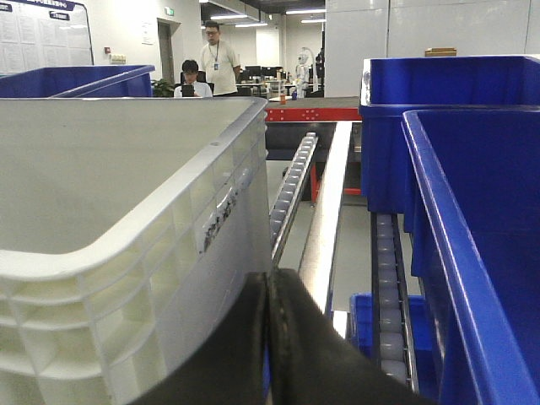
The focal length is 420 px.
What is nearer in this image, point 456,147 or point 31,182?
point 31,182

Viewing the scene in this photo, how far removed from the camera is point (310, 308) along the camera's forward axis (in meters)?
0.10

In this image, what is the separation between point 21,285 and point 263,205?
242mm

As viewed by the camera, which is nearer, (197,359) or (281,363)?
(197,359)

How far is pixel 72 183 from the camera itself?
468mm

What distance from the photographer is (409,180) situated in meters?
0.53

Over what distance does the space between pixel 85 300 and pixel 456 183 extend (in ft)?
1.70

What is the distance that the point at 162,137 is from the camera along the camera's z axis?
0.42m

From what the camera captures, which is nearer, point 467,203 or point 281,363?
point 281,363

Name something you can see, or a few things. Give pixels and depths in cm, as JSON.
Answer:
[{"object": "roller track", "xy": [291, 185], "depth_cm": 79.1}]

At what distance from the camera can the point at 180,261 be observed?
222mm

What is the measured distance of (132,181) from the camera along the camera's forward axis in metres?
0.45

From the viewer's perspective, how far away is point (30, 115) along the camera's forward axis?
44.8 centimetres

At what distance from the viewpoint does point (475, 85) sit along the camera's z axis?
944mm

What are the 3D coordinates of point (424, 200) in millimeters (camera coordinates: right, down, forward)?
(128, 8, 351)

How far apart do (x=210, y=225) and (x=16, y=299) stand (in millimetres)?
111

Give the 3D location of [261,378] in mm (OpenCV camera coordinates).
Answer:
(-2, 32, 71)
